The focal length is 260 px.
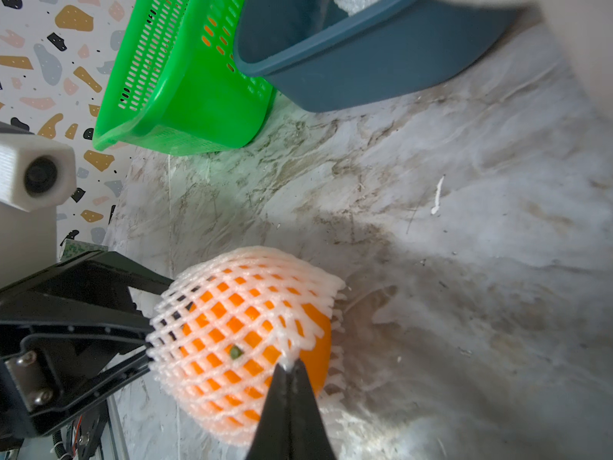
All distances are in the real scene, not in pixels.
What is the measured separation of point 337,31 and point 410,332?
13.3cm

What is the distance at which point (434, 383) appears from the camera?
0.12 meters

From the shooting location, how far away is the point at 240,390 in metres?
0.10

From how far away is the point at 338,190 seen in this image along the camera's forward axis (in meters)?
0.17

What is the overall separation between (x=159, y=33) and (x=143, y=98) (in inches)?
3.43

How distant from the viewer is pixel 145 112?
0.16 m

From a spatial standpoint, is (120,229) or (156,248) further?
(120,229)

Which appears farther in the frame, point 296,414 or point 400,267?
point 400,267

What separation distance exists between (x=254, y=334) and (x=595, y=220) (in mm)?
132

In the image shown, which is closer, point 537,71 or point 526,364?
point 526,364

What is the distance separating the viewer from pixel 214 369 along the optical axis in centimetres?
10.4

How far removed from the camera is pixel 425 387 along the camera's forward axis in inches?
4.64

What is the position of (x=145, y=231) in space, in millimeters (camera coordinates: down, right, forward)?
(2, -249, 380)

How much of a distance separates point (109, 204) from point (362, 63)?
26.54 inches

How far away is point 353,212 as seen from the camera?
0.16 m

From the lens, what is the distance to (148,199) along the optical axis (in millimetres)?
409

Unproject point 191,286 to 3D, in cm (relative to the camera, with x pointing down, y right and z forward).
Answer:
(2.6, -5.7, 12.3)
